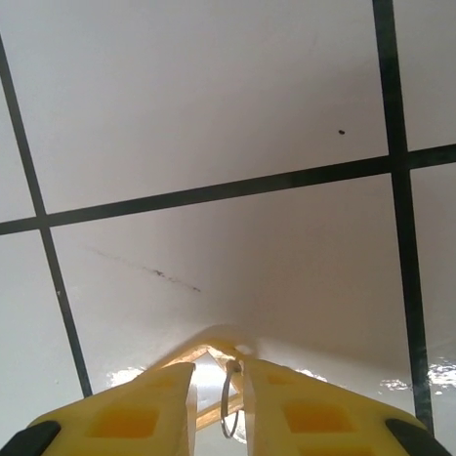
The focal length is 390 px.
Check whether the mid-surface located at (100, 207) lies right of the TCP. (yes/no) no
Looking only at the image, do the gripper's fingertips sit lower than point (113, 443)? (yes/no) No.
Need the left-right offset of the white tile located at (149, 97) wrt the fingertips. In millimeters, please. 18 mm left, approximately.
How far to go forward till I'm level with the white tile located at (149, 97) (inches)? Looks like 1.5 in.
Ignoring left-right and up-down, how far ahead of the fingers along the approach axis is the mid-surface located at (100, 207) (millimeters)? About 35 mm along the axis.
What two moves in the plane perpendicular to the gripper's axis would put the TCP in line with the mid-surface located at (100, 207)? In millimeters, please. You'd move 34 mm left and 31 mm up.
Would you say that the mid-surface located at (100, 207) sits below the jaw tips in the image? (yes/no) No.
